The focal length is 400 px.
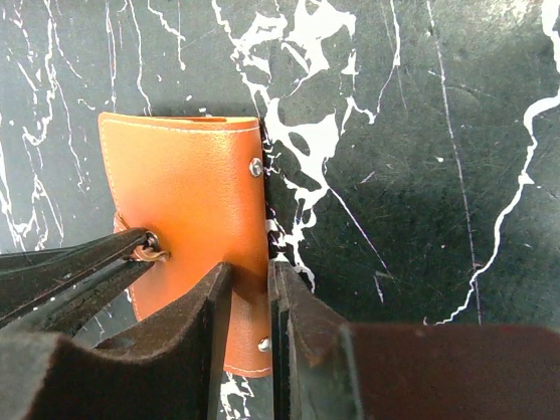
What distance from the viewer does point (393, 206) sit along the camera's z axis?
120 millimetres

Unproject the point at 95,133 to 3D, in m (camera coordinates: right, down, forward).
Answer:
(-0.091, -0.038, 0.192)

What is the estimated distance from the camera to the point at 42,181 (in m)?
0.237

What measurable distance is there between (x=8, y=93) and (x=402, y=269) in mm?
239

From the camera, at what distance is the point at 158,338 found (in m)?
0.074

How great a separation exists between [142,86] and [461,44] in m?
0.121

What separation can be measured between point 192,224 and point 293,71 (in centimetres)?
6.7

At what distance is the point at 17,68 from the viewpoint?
214 mm

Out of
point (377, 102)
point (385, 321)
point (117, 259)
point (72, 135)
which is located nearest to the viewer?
point (377, 102)

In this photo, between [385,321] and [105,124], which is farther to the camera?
[105,124]

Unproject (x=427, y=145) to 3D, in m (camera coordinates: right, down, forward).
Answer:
(0.040, -0.018, 0.109)

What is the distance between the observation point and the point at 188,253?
158 mm

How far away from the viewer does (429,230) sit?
0.116 m

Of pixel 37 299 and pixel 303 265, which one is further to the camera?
pixel 303 265

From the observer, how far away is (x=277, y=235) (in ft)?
0.487

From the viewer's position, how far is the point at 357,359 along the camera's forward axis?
1.50 inches

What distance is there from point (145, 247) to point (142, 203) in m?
0.019

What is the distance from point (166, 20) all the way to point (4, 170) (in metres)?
0.191

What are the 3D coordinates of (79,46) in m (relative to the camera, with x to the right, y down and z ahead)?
(-0.091, -0.074, 0.179)

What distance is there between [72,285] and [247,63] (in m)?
0.097

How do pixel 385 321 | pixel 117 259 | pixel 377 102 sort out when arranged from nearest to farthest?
1. pixel 377 102
2. pixel 385 321
3. pixel 117 259

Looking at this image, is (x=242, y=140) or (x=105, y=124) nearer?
(x=242, y=140)

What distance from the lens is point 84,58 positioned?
17.9 centimetres
